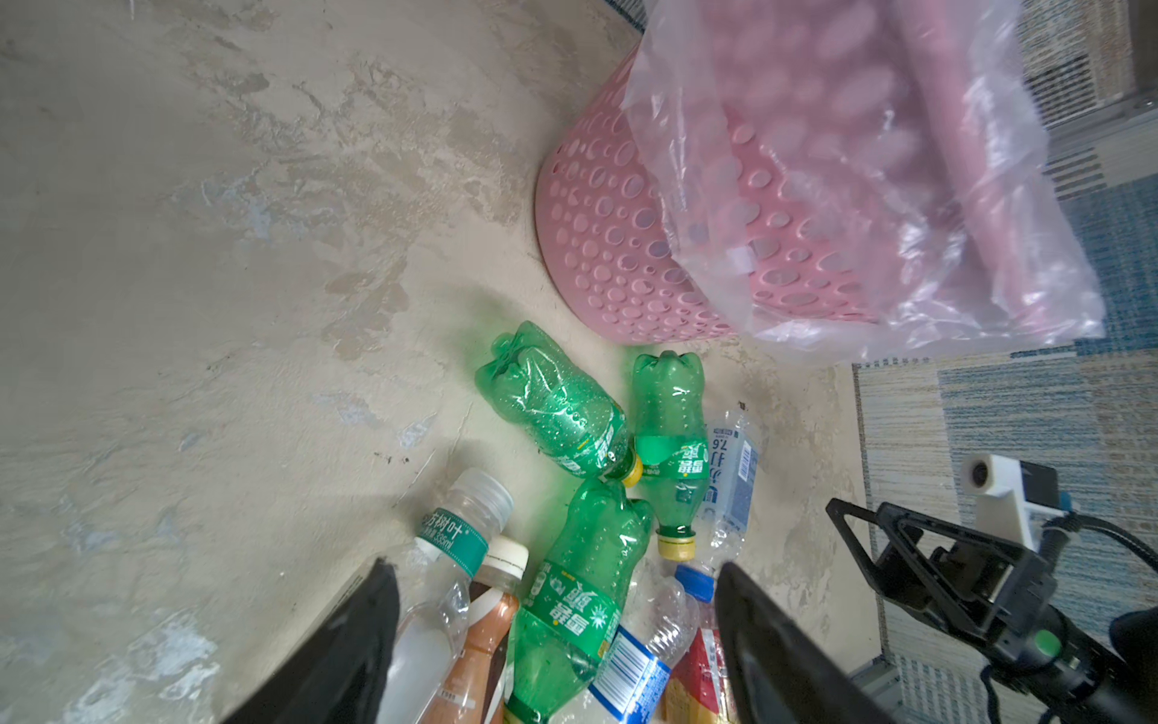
Q1. From the image, estimate how long the label at (569, 604) really is. No need to be exact.
A1. 6 centimeters

Q2. Report the depth value at the label at (569, 604). No need to be exact.
A2. 25 centimeters

